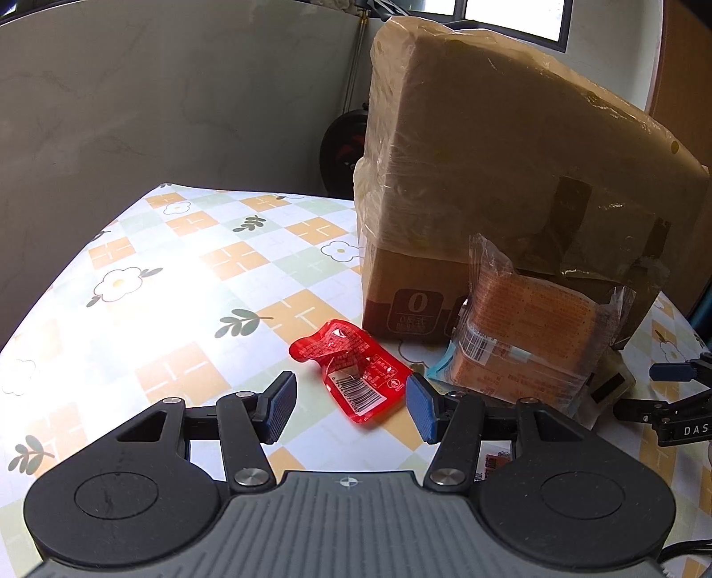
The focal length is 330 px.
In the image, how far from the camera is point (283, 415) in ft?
0.371

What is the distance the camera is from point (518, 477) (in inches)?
2.24

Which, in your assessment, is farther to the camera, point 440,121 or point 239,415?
point 440,121

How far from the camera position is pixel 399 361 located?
0.244 m

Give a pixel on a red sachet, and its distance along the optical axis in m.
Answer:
(354, 371), 0.233 m

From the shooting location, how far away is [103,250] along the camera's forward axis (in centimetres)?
32.5

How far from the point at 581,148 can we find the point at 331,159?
1256mm

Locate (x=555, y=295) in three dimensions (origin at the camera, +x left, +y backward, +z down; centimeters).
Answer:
(-11.7, -16.3, -0.1)

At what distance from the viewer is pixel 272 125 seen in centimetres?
114.9

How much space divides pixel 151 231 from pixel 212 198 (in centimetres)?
12.2

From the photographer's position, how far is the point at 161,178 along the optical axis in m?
0.914

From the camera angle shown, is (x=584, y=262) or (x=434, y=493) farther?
(x=584, y=262)

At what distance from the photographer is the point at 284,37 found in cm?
95.3

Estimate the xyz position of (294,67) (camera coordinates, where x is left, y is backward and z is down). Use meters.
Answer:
(0.216, -1.068, -0.908)

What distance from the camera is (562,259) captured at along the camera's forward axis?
0.673ft

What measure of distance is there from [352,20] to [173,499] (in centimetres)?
166.6

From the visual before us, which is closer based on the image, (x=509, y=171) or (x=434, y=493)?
(x=434, y=493)

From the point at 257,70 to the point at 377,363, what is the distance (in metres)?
1.186
